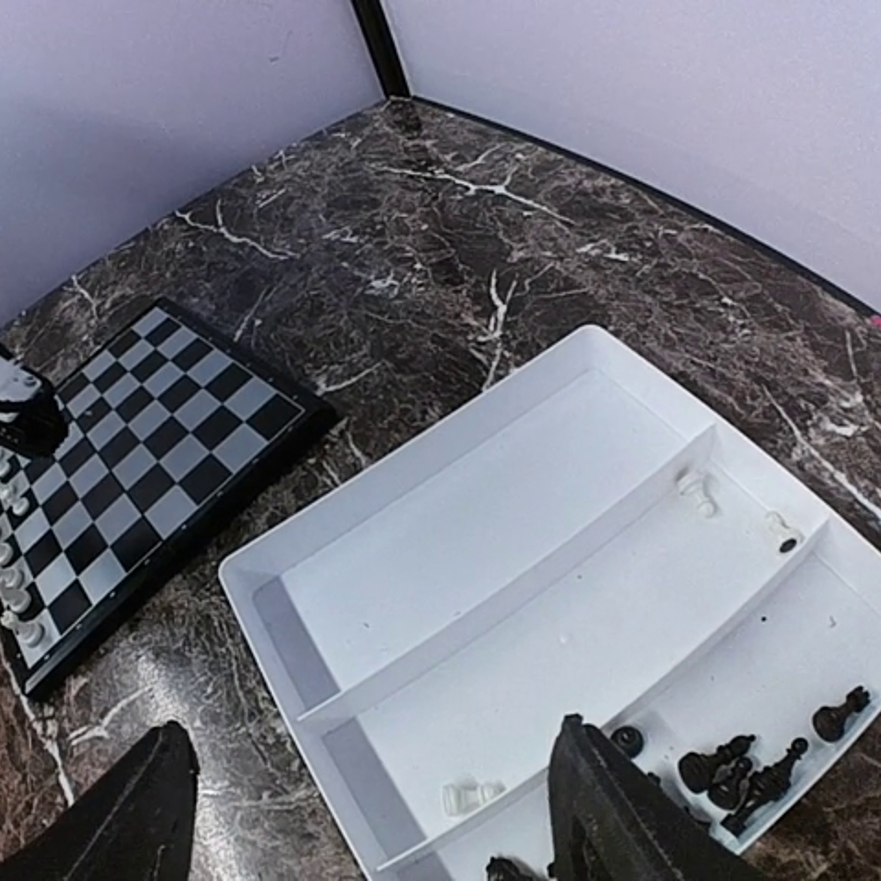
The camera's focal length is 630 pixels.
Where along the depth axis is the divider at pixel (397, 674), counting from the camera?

Approx. 289 millimeters.

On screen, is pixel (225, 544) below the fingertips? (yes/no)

No.

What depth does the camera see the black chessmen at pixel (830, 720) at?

Approx. 208 millimeters.

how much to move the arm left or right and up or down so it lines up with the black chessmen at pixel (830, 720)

Right 203 millimeters; down 113 millimeters.

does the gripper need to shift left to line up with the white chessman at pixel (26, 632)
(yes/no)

Yes.

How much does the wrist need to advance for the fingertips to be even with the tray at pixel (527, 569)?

Approx. 176 millimeters.

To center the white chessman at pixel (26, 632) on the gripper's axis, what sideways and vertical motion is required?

Left 231 millimeters; down 184 millimeters.

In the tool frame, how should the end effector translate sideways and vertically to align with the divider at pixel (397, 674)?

Right 12 millimeters; down 139 millimeters.

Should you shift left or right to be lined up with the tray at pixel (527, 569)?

Right.

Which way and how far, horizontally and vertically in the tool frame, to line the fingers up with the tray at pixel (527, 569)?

Right 75 millimeters; down 95 millimeters.

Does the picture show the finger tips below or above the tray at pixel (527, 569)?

Below.

